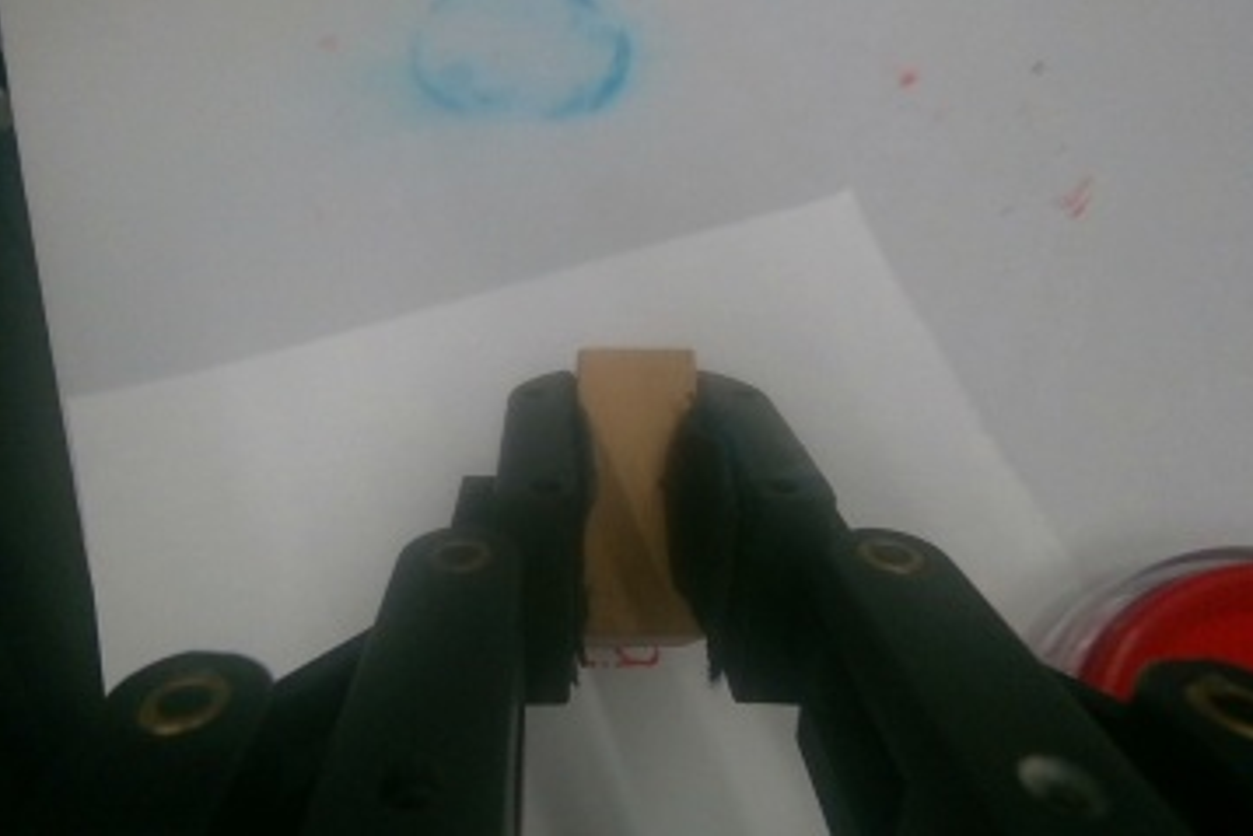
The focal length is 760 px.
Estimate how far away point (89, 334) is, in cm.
13.8
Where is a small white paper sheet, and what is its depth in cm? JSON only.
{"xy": [337, 470], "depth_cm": 12.9}
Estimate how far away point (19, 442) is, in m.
0.13
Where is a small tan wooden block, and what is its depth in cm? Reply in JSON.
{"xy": [635, 505], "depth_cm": 9.6}
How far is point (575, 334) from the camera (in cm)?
13.9
